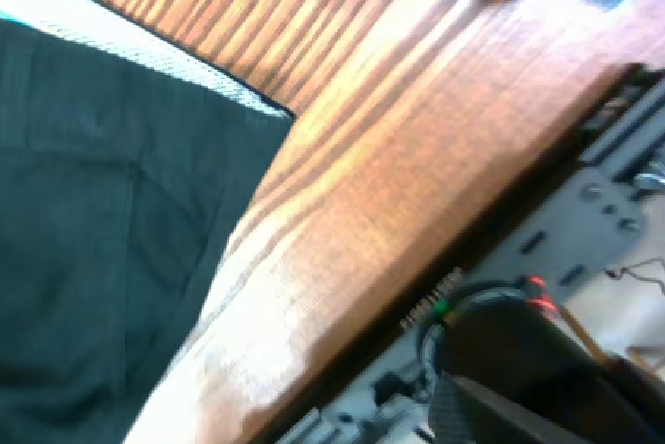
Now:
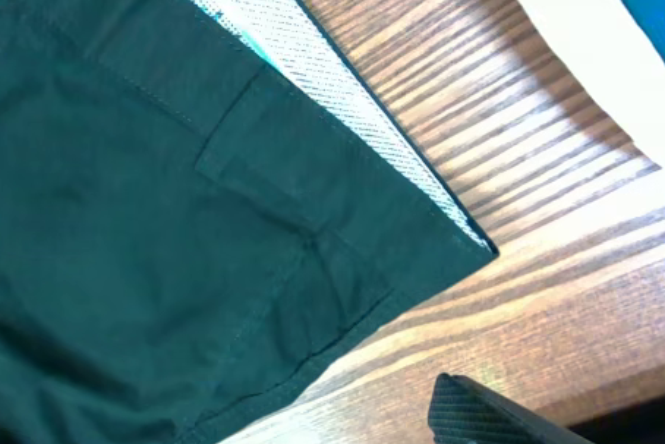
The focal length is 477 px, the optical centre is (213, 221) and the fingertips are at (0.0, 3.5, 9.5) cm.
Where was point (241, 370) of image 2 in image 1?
[135, 312]
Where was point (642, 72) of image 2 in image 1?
out of view
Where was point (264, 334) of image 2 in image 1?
[136, 271]
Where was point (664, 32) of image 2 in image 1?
out of view
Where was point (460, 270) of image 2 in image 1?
[269, 146]
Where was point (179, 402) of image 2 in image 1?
[96, 365]
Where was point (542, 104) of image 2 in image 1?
out of view
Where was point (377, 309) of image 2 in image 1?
[221, 209]
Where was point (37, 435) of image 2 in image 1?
out of view
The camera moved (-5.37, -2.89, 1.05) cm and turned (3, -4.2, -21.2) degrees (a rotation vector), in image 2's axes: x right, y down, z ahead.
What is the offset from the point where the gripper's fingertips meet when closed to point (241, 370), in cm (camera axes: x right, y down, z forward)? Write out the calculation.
Match in image 1: (135, 312)
Lens distortion: small
Without the rotation = (135, 312) rotated by (-3, 4.2, 21.2) degrees = (137, 308)
Shift in x = 137 − 241 = -104 px
Pixels from centre = 137 − 213 = -76 px
Depth = (focal length × move right − pixels from centre × move ahead) / shift = (477 × (-5.37) − (-76) × 1.05) / (-104) = (-2561.49 − (-79.8)) / (-104) = -2481.69 / (-104) = 23.9 cm
Right of the camera = (x − centre x) × depth / focal length = (241 − 213) × 23.9 / 477 = 1.4 cm
Down from the camera = (y − centre y) × depth / focal length = (370 − 221) × 23.9 / 477 = 7.5 cm
From the fingertips = (right, down, depth) − fingertips = (1.4, 7.5, 23.9) − (0.0, 3.5, 9.5) = (1.4, 4.0, 14.4) cm
Between the fingers? no
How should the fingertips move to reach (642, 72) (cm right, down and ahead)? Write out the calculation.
Match in image 1: out of view, so can't triangulate
Estimated depth ≈ 15.3 cm
Right of the camera = (x − centre x) × depth / focal length = (642 − 213) × 15.3 / 477 = 13.8 cm
Down from the camera = (y − centre y) × depth / focal length = (72 − 221) × 15.3 / 477 = -4.8 cm
From the fingertips = (right, down, depth) − fingertips = (13.8, -4.8, 15.3) − (0.0, 3.5, 9.5) = (13.8, -8.3, 5.8) cm
Between the fingers? no
